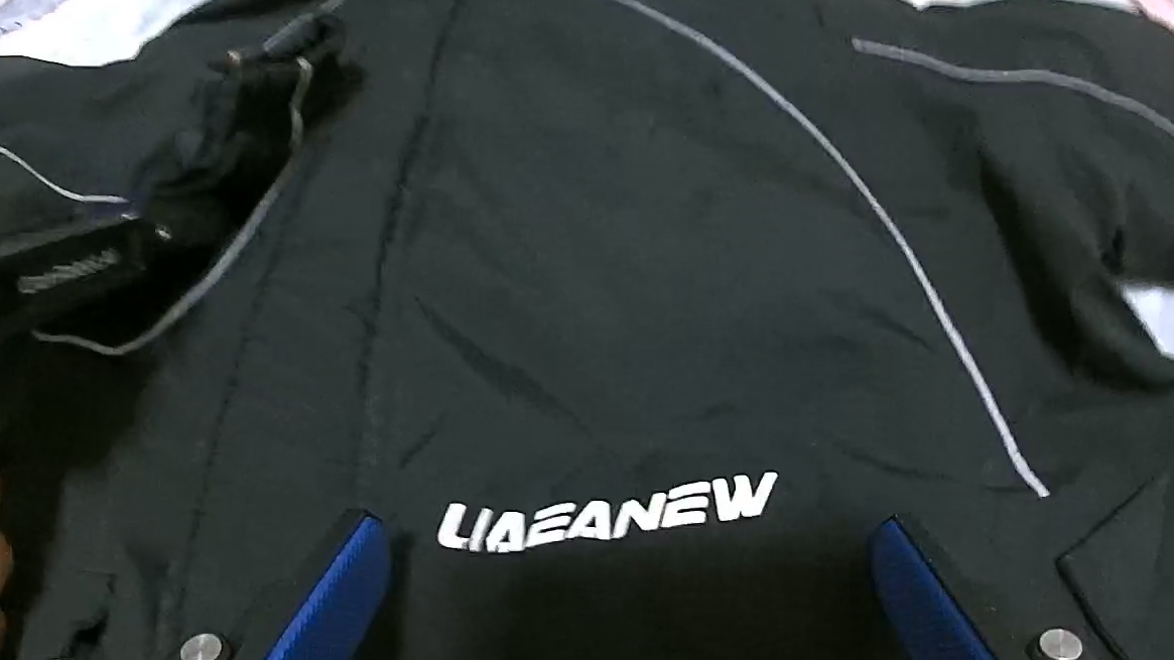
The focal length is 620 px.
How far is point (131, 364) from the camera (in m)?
0.150
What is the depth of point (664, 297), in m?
0.168
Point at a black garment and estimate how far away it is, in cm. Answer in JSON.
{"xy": [641, 213], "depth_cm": 18.7}
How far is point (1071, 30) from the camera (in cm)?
23.8
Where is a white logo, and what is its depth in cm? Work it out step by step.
Pixel: (686, 504)
Edges: (439, 532), (768, 499)
Size in the image = √((768 − 439)² + (532 − 499)²) = 331 px
True size ≈ 7.3 cm
Distance = focal length × true size ÷ size in the image = 620 × 7.3 ÷ 331 = 13.7 cm
